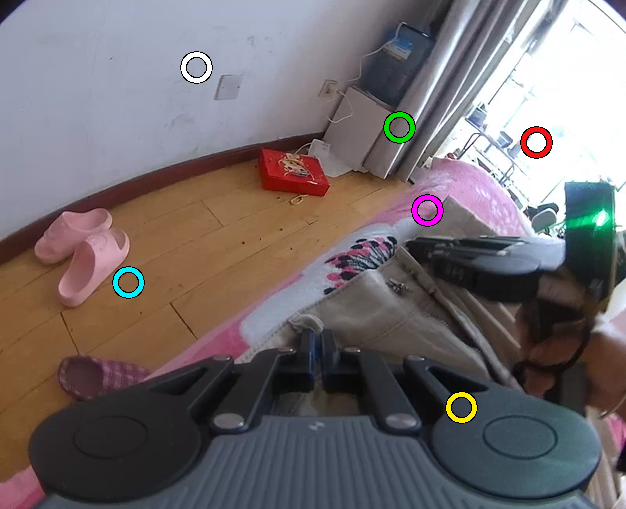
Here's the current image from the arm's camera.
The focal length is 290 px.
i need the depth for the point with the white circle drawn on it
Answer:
59.5 cm
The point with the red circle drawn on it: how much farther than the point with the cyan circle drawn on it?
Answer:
146.4 cm
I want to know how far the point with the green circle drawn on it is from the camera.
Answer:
112.8 cm
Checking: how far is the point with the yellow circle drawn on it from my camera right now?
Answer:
6.1 cm
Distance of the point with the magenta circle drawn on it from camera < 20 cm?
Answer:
nope
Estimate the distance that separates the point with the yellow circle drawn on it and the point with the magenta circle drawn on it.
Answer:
29.7 cm
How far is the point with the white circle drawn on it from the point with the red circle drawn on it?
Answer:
298.8 cm
